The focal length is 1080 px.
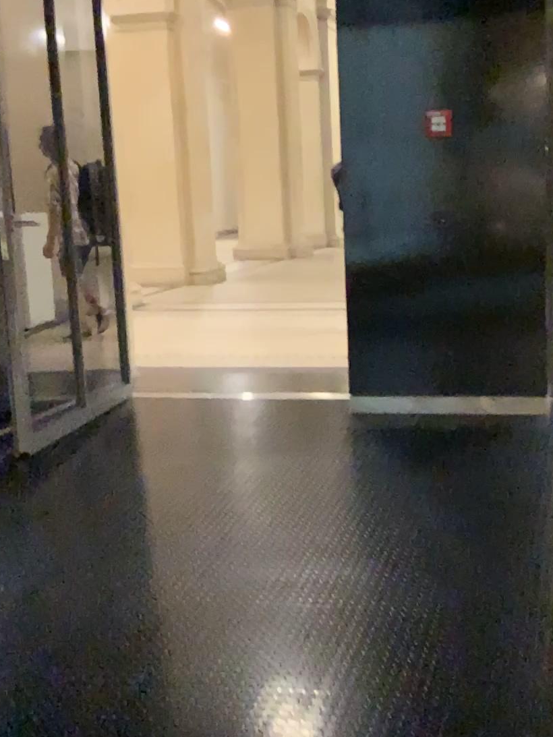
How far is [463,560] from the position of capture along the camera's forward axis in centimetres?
366

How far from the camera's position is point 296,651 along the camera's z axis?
123 inches

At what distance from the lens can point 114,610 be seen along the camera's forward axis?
3513 millimetres

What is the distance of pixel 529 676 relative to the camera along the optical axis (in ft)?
9.48

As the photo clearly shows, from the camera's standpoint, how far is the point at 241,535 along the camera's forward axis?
407 cm

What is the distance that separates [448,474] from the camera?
14.9 feet

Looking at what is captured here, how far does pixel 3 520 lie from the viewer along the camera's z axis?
4552 millimetres

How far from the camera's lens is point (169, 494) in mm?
4636
